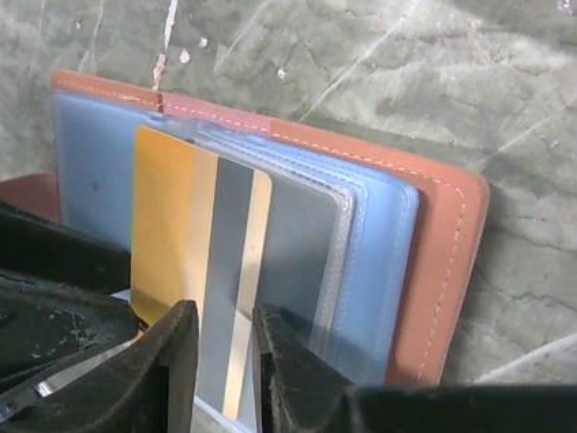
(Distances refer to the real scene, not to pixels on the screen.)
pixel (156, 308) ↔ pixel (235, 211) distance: 53mm.
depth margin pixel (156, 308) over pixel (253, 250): 30mm.
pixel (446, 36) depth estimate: 115mm.
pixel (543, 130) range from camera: 108mm.
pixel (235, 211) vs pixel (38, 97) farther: Pixel (38, 97).
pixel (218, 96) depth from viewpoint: 155mm.
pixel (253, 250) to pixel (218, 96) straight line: 46mm.
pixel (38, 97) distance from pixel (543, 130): 185mm.
